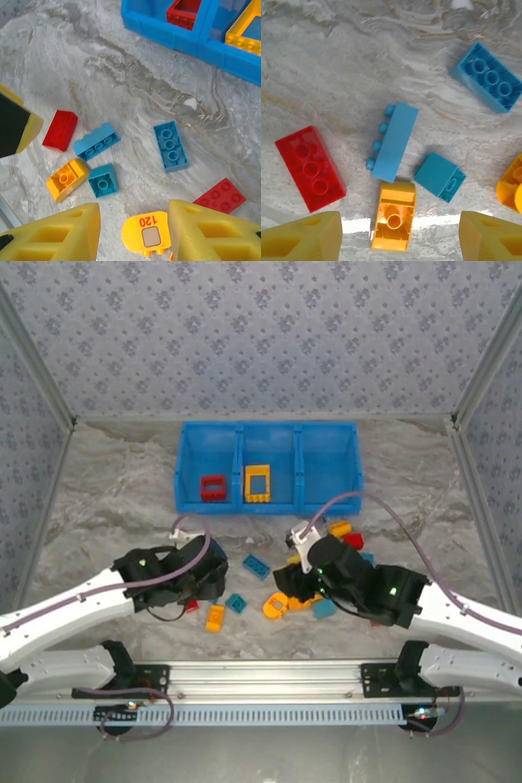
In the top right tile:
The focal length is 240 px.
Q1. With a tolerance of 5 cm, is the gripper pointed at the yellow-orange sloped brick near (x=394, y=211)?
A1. no

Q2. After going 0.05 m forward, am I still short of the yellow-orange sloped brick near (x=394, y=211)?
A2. yes

